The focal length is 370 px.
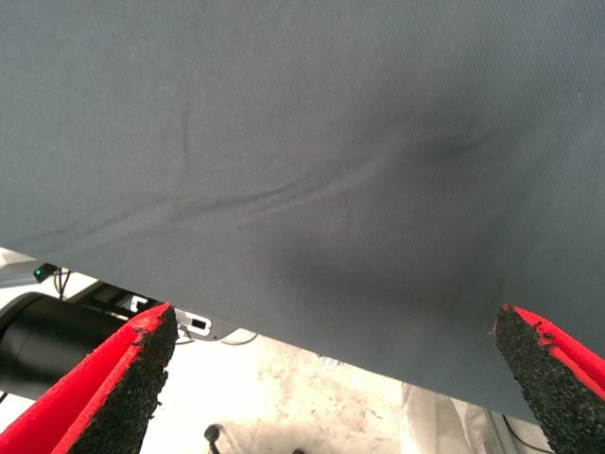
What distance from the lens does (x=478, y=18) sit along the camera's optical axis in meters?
0.126

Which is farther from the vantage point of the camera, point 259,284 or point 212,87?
point 259,284

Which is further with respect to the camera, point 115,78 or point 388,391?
point 388,391

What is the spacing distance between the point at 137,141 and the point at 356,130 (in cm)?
9.5

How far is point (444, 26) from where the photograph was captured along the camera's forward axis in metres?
0.128

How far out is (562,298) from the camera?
17.2cm

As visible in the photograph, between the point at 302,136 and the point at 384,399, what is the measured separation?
1587 millimetres

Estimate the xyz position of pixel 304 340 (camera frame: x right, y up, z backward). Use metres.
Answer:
(0.000, -0.059, -0.200)

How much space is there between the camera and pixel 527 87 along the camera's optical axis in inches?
5.26

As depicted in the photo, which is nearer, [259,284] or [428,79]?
[428,79]

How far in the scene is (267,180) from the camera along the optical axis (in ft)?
0.527

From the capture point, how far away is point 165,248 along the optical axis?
0.182 meters

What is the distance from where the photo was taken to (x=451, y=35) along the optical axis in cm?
12.9

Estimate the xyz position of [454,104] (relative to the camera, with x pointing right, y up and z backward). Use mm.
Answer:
(57, 50, -139)

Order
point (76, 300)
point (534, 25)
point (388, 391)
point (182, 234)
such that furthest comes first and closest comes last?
point (388, 391)
point (76, 300)
point (182, 234)
point (534, 25)

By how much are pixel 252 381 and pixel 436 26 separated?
5.331 ft

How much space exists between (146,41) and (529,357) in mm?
164

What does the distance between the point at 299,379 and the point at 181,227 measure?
1481 mm

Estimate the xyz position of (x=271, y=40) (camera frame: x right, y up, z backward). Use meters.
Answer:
(-0.012, 0.072, -0.136)

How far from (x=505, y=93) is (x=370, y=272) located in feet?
0.306

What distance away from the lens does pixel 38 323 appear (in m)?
0.435

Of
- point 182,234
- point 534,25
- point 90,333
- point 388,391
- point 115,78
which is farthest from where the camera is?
point 388,391

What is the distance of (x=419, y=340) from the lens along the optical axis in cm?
19.1
